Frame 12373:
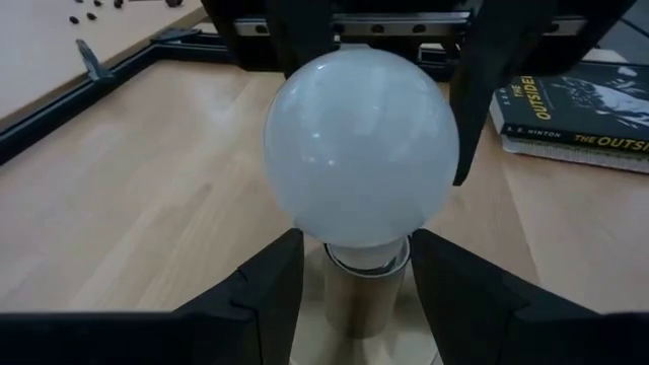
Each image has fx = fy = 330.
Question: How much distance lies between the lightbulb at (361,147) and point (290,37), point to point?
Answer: 3.3 in

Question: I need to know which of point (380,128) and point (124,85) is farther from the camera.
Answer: Point (124,85)

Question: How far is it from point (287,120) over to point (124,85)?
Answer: 17.8 in

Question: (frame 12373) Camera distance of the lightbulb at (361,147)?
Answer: 3.3 in

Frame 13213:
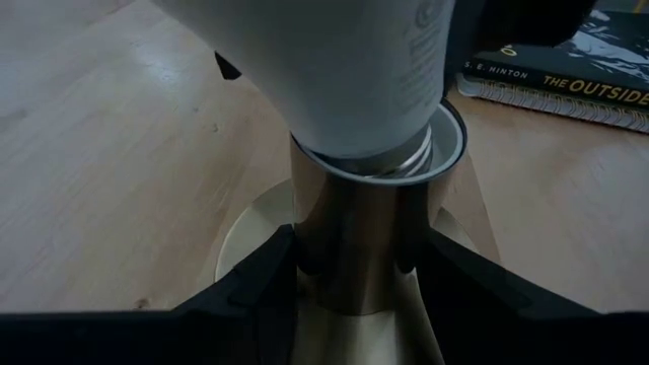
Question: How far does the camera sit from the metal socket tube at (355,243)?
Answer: 3.4 in

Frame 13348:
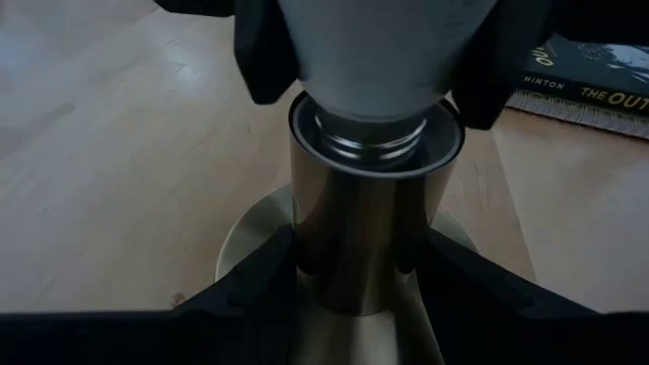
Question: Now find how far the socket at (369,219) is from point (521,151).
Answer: 7.6 in

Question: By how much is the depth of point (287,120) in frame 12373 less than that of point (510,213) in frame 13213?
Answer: 3.5 in

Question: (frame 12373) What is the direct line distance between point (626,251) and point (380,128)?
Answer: 10.6 in

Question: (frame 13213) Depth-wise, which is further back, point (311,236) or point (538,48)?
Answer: Point (538,48)

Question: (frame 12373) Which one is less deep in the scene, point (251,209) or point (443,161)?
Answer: Point (443,161)

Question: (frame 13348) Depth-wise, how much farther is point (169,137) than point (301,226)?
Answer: 4.0 in

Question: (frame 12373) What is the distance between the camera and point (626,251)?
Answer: 9.5 in

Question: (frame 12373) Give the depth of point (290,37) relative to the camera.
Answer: 5.6 in

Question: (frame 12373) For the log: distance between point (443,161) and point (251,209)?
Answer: 8.1 in

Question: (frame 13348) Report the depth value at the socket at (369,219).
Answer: 2.9 in

